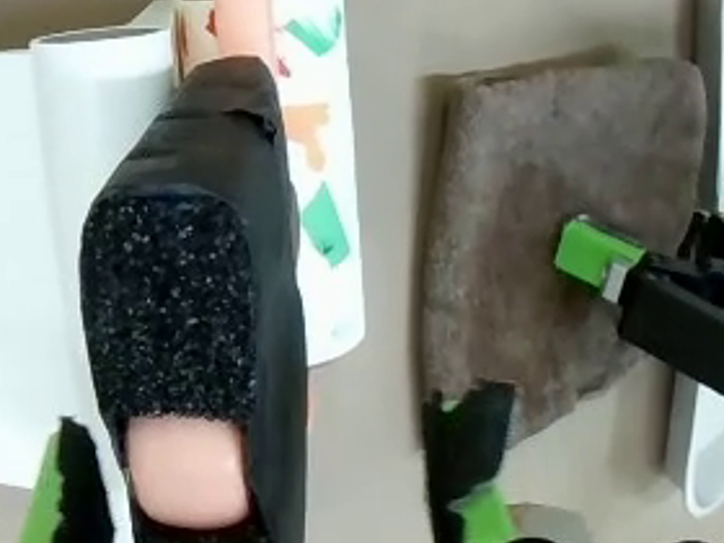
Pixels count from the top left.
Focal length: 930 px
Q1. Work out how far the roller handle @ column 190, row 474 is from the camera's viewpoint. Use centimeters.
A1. The roller handle @ column 190, row 474 sits about 11.4 centimeters away.

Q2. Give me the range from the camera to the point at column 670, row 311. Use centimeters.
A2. I'd estimate 34.0 centimeters.

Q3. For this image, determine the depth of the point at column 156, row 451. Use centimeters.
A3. The depth is 11.3 centimeters.

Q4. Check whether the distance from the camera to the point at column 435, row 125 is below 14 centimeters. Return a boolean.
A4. false

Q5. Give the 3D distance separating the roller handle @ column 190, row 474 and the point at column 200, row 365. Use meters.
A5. approx 0.016 meters

